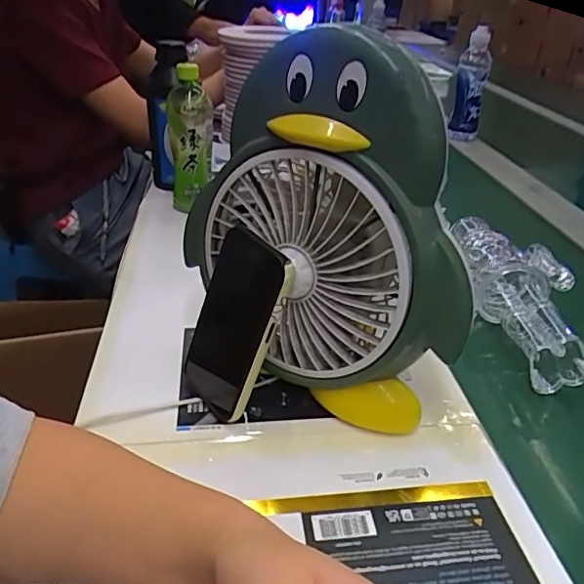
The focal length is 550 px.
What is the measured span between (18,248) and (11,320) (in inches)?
6.70

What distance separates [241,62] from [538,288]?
66.2 cm

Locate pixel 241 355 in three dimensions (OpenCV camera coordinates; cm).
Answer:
(-4.9, 6.3, 53.6)

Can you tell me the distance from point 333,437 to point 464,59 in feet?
2.94

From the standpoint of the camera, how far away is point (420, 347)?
0.42 metres

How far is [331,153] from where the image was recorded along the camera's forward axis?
1.241 feet

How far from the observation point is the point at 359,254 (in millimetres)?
393

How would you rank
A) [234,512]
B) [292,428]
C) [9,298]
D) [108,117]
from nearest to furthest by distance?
1. [234,512]
2. [292,428]
3. [108,117]
4. [9,298]

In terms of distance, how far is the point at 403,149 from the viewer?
0.40 m

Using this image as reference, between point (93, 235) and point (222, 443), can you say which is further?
point (93, 235)

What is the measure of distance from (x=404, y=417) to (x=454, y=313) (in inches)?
3.76

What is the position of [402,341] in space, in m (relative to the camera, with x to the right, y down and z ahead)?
(0.084, 0.037, 0.414)

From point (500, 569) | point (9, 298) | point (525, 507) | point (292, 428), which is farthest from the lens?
point (9, 298)

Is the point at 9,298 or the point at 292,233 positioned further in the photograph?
the point at 9,298

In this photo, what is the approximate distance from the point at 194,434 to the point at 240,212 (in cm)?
18.3

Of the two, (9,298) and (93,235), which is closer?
(93,235)

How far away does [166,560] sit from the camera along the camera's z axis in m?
0.27

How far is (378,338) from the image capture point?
41.1 cm

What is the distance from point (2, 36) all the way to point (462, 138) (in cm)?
104.9

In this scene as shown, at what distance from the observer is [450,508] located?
1.270 feet

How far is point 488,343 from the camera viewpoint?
62.9 centimetres

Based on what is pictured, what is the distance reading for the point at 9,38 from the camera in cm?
120.8

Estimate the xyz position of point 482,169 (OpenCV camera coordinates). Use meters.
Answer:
(0.364, -0.234, 1.041)
